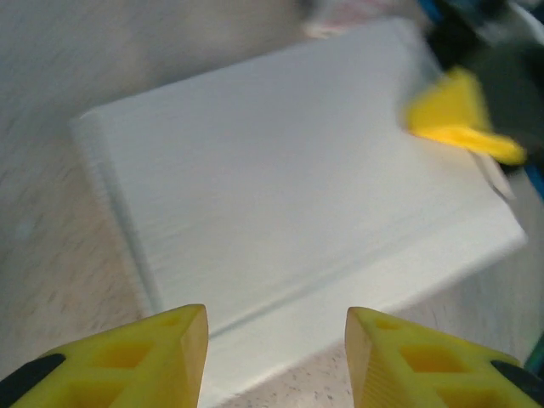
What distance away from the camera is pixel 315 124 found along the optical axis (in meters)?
0.179

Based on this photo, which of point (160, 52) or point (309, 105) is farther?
point (160, 52)

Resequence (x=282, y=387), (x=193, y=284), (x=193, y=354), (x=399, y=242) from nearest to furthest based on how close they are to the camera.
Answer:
1. (x=193, y=354)
2. (x=193, y=284)
3. (x=399, y=242)
4. (x=282, y=387)

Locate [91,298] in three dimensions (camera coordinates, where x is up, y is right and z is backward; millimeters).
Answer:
(-53, -100, -182)

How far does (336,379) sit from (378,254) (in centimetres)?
12.2

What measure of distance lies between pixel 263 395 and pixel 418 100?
0.666 feet

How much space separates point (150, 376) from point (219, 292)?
92 mm

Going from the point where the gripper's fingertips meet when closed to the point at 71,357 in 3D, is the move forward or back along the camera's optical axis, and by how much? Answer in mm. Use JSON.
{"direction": "back", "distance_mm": 30}

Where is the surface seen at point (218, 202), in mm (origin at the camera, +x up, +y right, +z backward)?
(0, -26, -160)

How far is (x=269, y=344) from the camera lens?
14.7cm

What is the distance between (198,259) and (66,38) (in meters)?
0.200

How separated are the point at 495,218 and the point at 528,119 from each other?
5.3 cm

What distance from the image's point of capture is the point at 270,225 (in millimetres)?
161

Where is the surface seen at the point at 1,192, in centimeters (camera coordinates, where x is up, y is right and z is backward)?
(0.6, -15.0, -18.1)

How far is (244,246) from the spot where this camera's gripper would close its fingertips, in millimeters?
66

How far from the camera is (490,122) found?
0.165m

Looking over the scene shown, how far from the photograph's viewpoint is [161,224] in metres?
0.153

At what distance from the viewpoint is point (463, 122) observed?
0.169 meters

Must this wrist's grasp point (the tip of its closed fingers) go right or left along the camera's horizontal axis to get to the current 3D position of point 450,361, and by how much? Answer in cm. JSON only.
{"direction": "right", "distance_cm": 3.5}

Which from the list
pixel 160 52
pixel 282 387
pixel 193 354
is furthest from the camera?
pixel 160 52

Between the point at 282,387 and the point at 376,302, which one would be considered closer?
the point at 376,302

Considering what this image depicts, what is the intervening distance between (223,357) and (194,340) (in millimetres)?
70

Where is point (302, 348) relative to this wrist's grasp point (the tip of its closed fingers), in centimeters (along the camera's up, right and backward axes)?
(-3.1, 1.2, -5.6)

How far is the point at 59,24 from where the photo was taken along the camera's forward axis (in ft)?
0.772

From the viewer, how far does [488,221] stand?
179mm

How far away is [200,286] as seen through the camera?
148 millimetres
